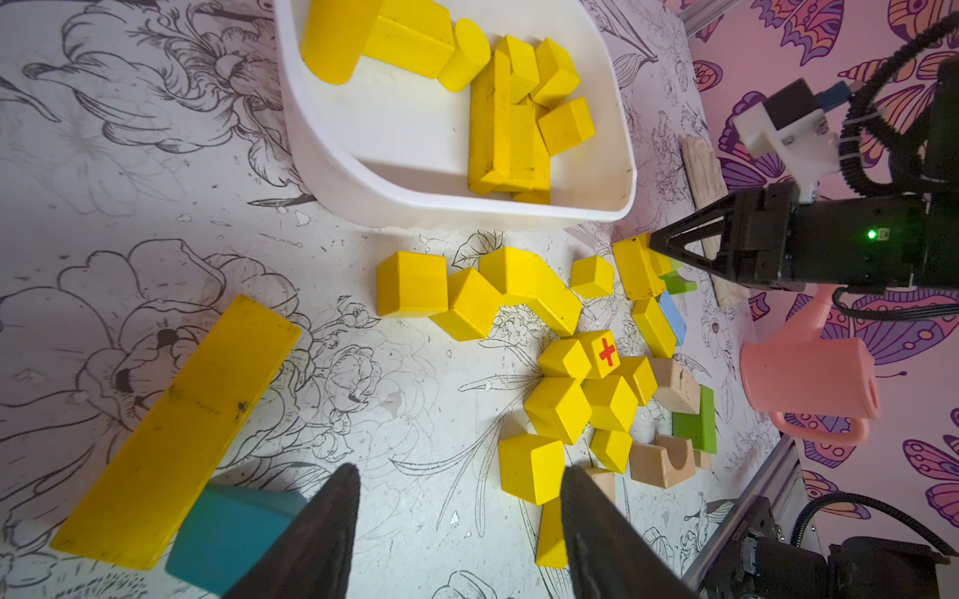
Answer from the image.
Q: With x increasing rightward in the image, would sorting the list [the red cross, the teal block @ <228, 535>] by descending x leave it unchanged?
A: yes
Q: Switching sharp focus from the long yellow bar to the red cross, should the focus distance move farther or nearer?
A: farther
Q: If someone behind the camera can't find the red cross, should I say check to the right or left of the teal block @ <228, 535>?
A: right
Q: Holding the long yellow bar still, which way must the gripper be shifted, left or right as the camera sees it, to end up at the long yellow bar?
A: left
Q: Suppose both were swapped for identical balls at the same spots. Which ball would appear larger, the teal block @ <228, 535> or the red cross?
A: the teal block
